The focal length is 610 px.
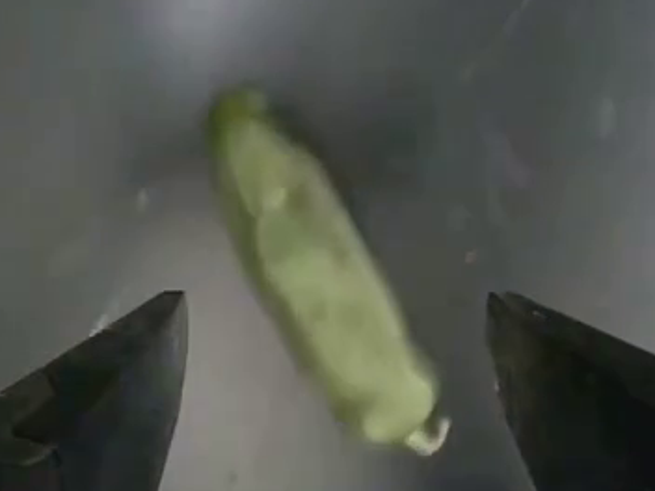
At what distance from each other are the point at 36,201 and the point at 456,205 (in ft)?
0.489

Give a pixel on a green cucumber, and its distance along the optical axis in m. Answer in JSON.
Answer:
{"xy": [317, 278], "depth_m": 0.189}

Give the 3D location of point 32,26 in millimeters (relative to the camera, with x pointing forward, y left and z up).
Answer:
(193, 98, 73)

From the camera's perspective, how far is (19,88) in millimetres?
197

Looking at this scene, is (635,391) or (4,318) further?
(4,318)

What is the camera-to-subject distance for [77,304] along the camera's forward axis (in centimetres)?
21.6

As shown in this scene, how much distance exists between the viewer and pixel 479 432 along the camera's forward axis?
24.4 centimetres

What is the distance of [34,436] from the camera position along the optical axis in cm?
5.9

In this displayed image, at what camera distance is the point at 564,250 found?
0.230 metres

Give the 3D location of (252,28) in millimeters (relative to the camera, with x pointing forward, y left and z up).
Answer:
(201, 26, 73)

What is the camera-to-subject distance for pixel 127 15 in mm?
196

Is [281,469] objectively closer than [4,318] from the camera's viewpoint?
No

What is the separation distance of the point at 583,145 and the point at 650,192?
0.032m

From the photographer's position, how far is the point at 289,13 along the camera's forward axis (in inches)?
7.91

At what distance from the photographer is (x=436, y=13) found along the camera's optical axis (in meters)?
0.206

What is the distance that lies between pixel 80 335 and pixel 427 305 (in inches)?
5.02

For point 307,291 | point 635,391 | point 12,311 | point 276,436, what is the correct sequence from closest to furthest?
1. point 635,391
2. point 307,291
3. point 12,311
4. point 276,436

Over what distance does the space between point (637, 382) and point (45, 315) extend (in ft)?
0.649
